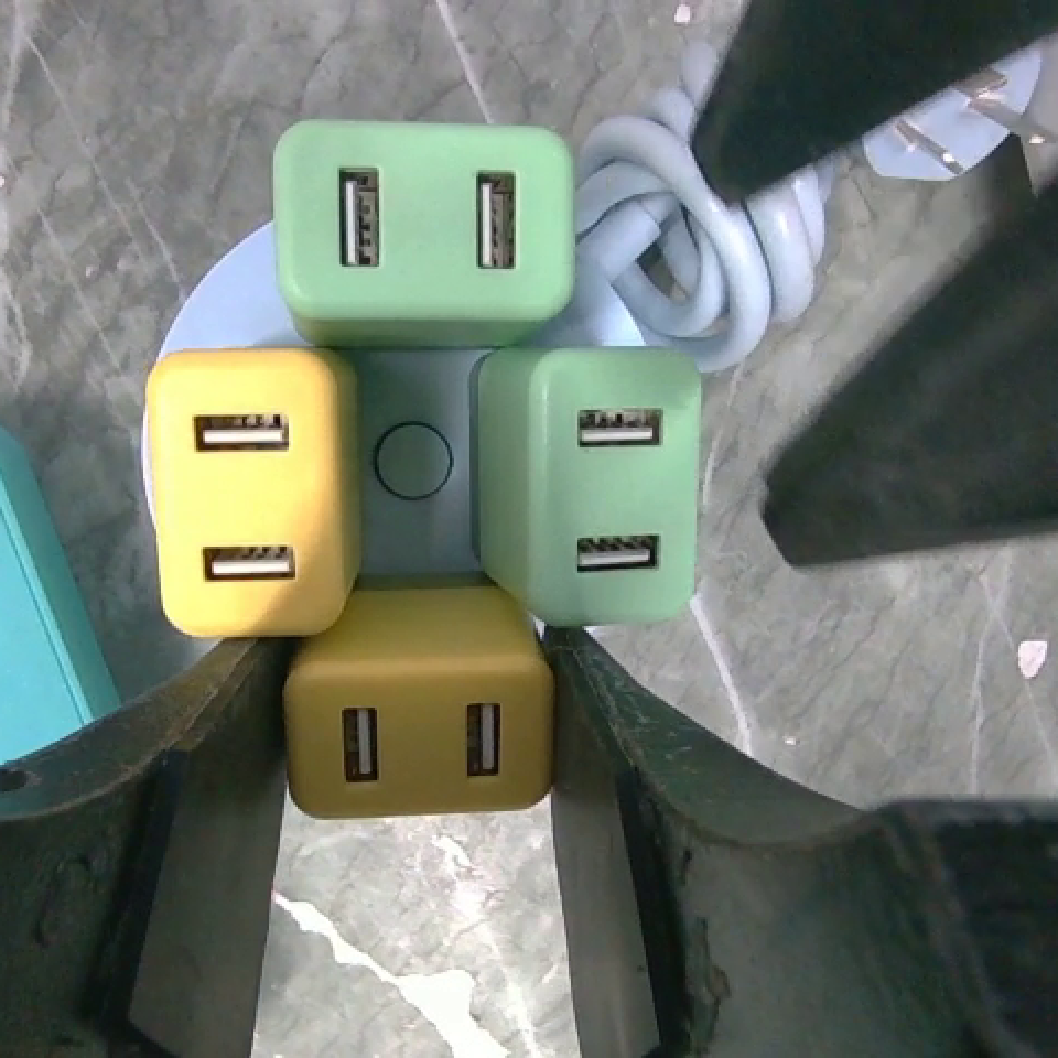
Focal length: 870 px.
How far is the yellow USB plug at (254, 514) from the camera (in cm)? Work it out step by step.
Real size: about 3.9 cm
Endpoints: (250, 351), (258, 635)
Size in pixels = sqrt((258 - 250)^2 + (635 - 351)^2) = 284 px
Depth = focal length * real size / size in pixels = 870 * 3.9 / 284 = 11.9 cm
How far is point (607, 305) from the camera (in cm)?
16.6
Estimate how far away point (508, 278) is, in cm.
11.4
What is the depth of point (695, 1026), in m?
0.068
